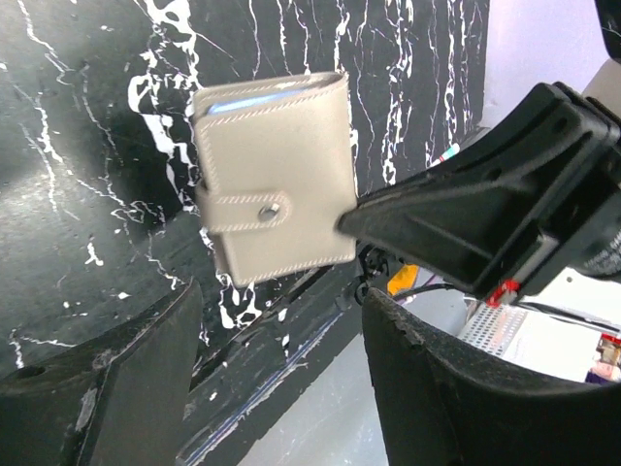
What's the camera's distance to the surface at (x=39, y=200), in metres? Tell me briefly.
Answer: Estimated at 0.207 m.
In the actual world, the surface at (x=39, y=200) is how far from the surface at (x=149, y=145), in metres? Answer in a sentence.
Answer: I get 0.070 m.
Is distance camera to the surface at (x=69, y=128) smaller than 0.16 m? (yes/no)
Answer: No.
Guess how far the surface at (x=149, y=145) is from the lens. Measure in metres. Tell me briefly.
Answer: Approximately 0.248 m.
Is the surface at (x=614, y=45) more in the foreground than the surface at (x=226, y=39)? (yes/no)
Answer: Yes.
